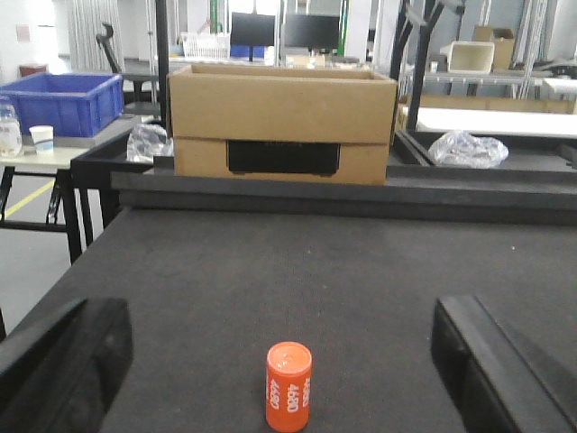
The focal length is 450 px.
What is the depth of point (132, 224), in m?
0.913
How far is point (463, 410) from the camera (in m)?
0.088
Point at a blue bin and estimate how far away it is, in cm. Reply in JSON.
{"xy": [78, 104], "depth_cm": 147.6}
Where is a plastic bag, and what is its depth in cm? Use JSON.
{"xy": [457, 148], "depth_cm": 168.8}
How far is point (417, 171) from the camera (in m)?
1.194
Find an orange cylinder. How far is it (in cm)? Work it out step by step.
Position in the image: (289, 360)
Edge pixels: (267, 386), (309, 388)
Size in pixels = √((309 - 267)² + (388 - 386)²) = 42 px
True size ≈ 4.2 cm
Distance = focal length · true size / size in pixels = 450 · 4.2 / 42 = 45.0 cm
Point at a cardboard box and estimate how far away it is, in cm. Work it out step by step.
Position in the image: (289, 112)
Edge pixels: (171, 118), (391, 128)
Size in pixels = √((391 - 171)² + (128 - 118)²) = 220 px
True size ≈ 45.0 cm
Distance = focal length · true size / size in pixels = 450 · 45.0 / 220 = 92.0 cm
